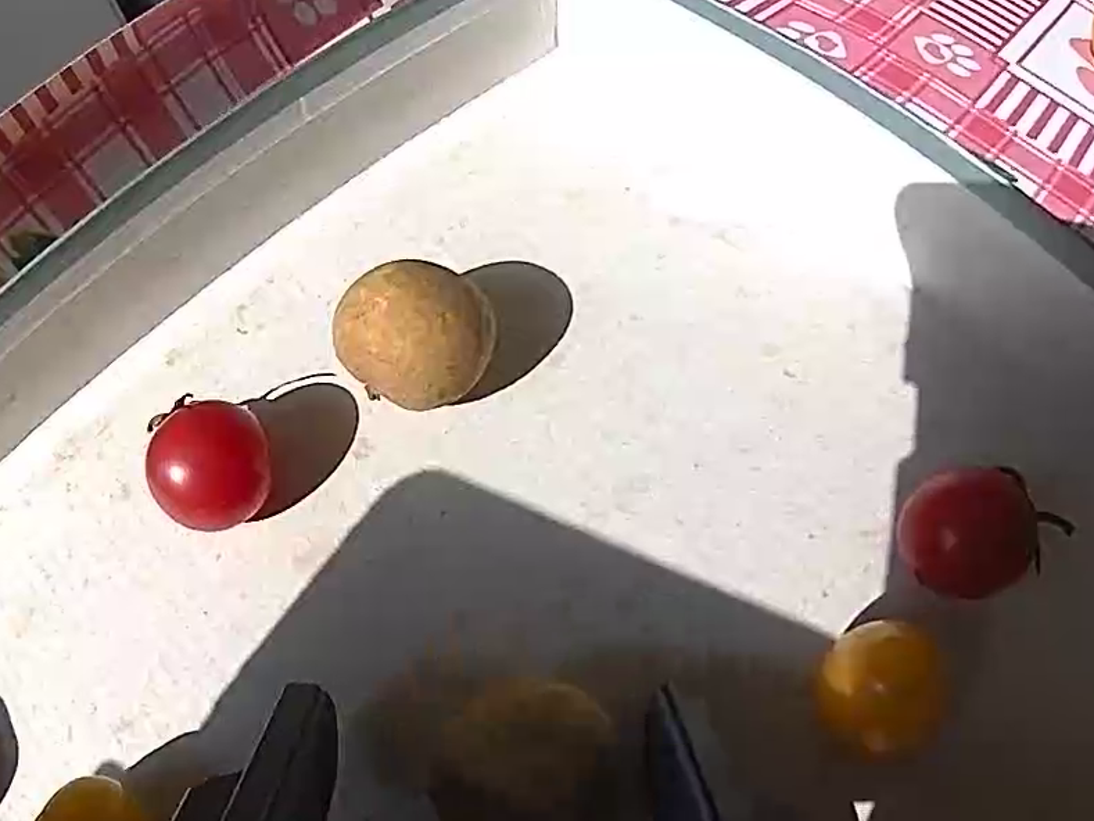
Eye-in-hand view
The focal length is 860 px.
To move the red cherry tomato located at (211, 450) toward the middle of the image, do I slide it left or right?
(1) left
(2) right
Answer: (2)
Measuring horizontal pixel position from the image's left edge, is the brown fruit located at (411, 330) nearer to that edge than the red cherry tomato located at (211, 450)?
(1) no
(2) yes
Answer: (1)
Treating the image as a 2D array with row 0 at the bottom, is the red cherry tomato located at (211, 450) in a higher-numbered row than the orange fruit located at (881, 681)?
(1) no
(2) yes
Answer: (2)
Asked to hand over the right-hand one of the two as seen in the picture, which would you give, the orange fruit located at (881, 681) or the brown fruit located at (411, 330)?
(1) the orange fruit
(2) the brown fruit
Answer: (1)
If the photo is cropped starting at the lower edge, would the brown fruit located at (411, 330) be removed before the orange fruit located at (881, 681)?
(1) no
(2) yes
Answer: (1)
